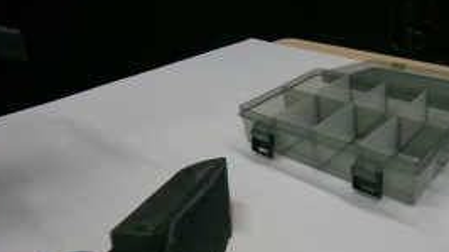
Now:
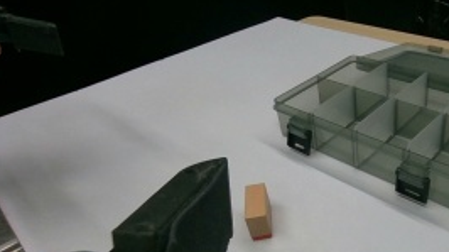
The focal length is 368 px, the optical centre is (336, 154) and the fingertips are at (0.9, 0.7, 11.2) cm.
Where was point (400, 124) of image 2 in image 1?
[361, 129]
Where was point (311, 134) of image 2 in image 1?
[274, 138]
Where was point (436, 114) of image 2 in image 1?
[391, 116]
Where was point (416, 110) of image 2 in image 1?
[377, 117]
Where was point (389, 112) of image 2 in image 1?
[348, 117]
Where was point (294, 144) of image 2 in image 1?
[258, 148]
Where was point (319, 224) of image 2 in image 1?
[278, 219]
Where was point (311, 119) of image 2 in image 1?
[274, 123]
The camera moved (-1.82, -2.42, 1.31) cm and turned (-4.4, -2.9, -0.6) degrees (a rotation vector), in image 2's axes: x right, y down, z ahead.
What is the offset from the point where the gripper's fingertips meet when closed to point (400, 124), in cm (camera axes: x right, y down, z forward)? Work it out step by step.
In image 1: (361, 129)
Lens distortion: small
Corrected for the turn = (361, 129) rotated by (4.4, 2.9, 0.6) degrees = (380, 101)
Parallax in y = 101 - 124 = -23 px
Pixels from centre = 101 - 154 = -53 px
Depth = (focal length * move down - pixels from centre * move ahead) / parallax = (368 * (-2.42) - (-53) * 1.31) / (-23) = (-890.56 - (-69.43)) / (-23) = -821.13 / (-23) = 35.7 cm
Right of the camera = (x - centre x) * depth / focal length = (400 - 336) * 35.7 / 368 = 6.2 cm
Down from the camera = (y - centre y) * depth / focal length = (124 - 154) * 35.7 / 368 = -2.9 cm
Offset = (right, down, depth) - fingertips = (6.2, -2.9, 35.7) - (0.9, 0.7, 11.2) = (5.3, -3.6, 24.5) cm
Would closing now pinch that exact spot? no
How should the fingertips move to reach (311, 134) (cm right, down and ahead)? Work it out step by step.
In image 1: (274, 138)
Lens distortion: small
Corrected for the turn = (274, 138) rotated by (4.4, 2.9, 0.6) degrees = (293, 109)
Parallax in y = 109 - 134 = -25 px
Pixels from centre = 109 - 154 = -45 px
Depth = (focal length * move down - pixels from centre * move ahead) / parallax = (368 * (-2.42) - (-45) * 1.31) / (-25) = (-890.56 - (-58.95)) / (-25) = -831.61 / (-25) = 33.3 cm
Right of the camera = (x - centre x) * depth / focal length = (311 - 336) * 33.3 / 368 = -2.3 cm
Down from the camera = (y - centre y) * depth / focal length = (134 - 154) * 33.3 / 368 = -1.8 cm
Offset = (right, down, depth) - fingertips = (-2.3, -1.8, 33.3) - (0.9, 0.7, 11.2) = (-3.2, -2.5, 22.1) cm
Would closing now pinch that exact spot? no
